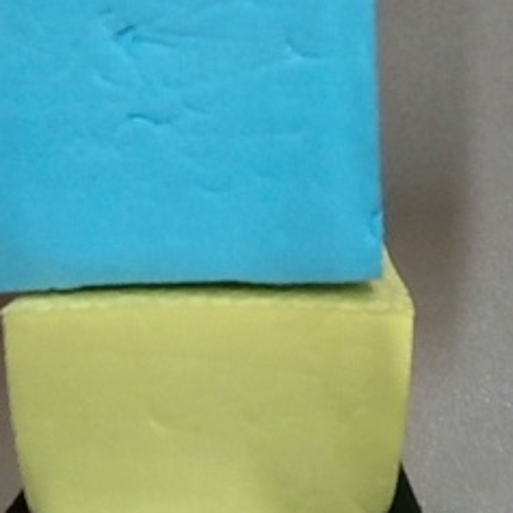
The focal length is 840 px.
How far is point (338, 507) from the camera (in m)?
0.118
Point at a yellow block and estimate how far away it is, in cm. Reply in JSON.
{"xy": [211, 436], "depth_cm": 11.6}
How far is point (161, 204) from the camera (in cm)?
11.3
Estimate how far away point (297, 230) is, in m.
0.112
